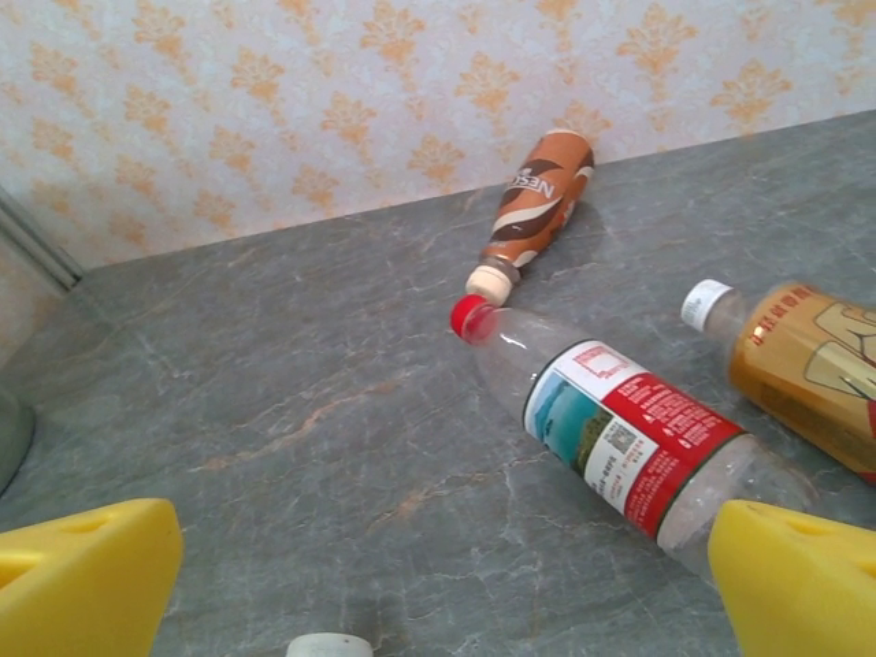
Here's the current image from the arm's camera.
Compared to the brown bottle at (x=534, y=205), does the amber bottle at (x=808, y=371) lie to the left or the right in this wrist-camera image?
right
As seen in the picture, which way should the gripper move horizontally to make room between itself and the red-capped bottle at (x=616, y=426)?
left
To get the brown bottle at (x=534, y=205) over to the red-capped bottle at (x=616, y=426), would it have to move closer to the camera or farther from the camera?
closer
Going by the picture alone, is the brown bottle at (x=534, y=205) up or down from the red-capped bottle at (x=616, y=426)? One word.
up
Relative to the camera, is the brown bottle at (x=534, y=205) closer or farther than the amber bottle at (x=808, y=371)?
farther
